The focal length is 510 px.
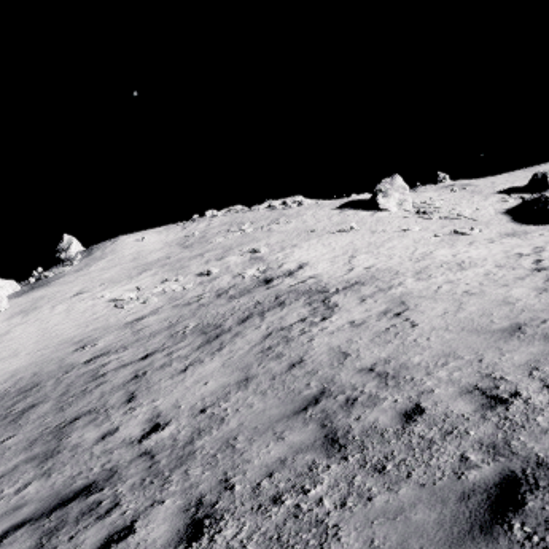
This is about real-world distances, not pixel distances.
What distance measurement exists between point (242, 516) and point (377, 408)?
9.33ft

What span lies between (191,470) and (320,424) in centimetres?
199

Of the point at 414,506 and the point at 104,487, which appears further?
the point at 104,487

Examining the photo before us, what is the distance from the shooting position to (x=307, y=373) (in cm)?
1008

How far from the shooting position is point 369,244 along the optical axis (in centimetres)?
3432

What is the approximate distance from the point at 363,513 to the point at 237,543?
1288 millimetres

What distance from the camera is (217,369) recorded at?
1189 cm

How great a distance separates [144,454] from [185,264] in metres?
28.8

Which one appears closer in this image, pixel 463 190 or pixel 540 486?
pixel 540 486

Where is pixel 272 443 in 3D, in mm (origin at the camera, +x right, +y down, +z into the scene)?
(-51, 2443, 7199)

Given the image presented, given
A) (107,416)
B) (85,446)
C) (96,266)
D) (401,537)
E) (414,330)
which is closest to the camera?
(401,537)

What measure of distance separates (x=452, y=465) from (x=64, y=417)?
9.03 m

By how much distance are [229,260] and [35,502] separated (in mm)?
28514

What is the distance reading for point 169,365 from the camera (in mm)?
13453

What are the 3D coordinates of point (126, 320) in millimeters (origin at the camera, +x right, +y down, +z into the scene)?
(-7208, 2286, 23776)

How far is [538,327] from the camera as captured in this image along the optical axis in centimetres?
972

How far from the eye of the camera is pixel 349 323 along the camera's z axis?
1321cm

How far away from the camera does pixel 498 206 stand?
149 ft

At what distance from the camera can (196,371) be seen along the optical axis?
12.2 m

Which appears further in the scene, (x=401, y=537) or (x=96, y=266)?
(x=96, y=266)

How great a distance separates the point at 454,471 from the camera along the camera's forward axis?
532 centimetres

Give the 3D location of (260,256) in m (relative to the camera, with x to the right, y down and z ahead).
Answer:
(-1.15, -1.06, 34.90)

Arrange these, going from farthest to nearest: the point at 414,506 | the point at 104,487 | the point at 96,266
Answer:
the point at 96,266 > the point at 104,487 > the point at 414,506
